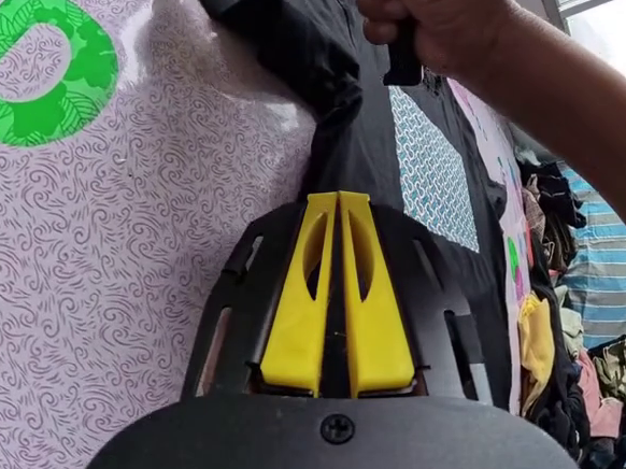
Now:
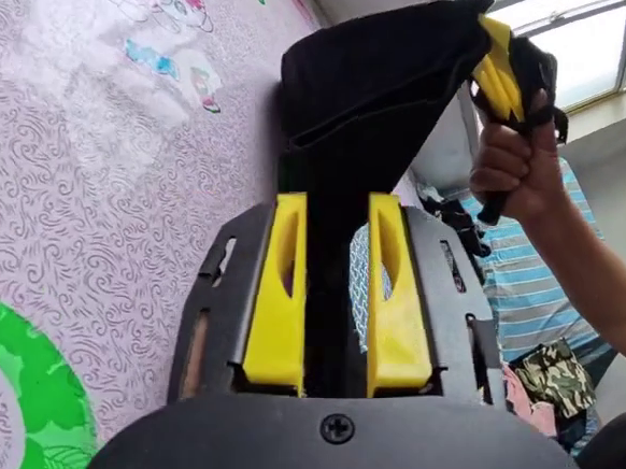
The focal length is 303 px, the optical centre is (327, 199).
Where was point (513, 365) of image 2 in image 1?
[592, 352]
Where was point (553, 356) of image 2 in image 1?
out of view
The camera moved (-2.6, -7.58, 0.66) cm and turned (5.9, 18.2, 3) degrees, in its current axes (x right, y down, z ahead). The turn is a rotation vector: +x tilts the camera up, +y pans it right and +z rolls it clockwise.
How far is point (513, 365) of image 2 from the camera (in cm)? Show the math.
In image 1: (592, 352)
Lens distortion: too large to triangulate
Depth by eye ≈ 132.1 cm
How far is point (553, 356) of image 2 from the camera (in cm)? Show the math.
In image 1: out of view, so can't triangulate
Depth by eye ≈ 124.6 cm
